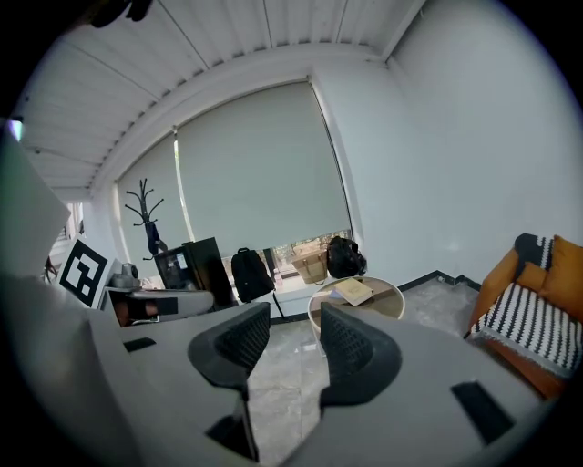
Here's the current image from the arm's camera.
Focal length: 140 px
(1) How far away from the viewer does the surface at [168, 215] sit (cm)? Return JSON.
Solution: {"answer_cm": 145.0}
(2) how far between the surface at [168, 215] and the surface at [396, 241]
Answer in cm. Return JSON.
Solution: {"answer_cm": 272.4}
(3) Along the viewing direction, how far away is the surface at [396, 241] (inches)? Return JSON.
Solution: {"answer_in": 47.6}
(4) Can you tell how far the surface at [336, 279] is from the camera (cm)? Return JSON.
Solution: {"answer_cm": 130.6}
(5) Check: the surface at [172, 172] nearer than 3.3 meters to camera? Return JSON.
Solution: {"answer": true}
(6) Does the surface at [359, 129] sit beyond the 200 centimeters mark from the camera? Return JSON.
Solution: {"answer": false}
